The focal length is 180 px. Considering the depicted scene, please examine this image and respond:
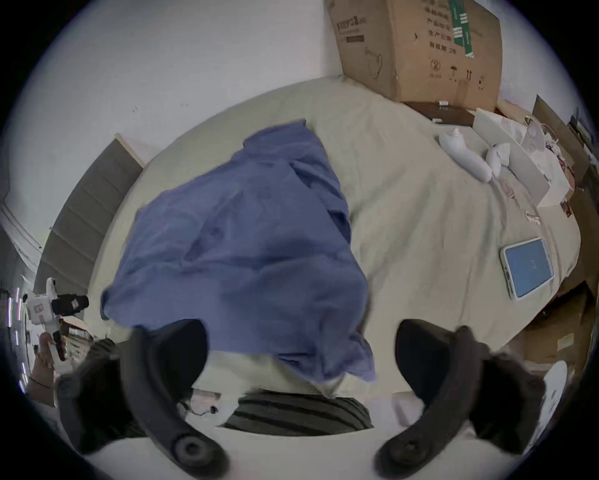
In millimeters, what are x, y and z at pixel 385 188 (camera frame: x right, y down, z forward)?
(124, -75, 230)

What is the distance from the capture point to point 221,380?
6.48 inches

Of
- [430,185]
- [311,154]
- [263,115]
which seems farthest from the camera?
[263,115]

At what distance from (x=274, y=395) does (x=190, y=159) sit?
0.678m

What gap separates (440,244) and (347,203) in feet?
0.444

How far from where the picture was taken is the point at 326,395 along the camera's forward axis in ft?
0.436

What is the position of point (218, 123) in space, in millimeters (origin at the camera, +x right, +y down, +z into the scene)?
(-375, -538, 651)

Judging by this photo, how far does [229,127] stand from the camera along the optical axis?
21.65 inches

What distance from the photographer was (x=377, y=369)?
0.437ft

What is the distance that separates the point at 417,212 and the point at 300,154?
0.702 ft

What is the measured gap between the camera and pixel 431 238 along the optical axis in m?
0.179

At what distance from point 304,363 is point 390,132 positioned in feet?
1.371

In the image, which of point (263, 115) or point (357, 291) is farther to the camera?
point (263, 115)

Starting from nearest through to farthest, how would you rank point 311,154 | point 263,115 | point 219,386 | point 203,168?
1. point 219,386
2. point 311,154
3. point 203,168
4. point 263,115

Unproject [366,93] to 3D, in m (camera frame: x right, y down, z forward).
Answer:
(0.229, -0.503, 0.442)

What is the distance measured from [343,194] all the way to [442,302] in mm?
187

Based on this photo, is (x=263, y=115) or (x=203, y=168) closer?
(x=203, y=168)

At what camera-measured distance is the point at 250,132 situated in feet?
1.461

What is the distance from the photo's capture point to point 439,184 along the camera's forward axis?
0.687 ft

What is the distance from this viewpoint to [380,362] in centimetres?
13.6

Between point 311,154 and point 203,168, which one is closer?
point 311,154

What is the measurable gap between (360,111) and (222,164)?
37.7 cm

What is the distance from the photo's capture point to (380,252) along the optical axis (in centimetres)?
19.0
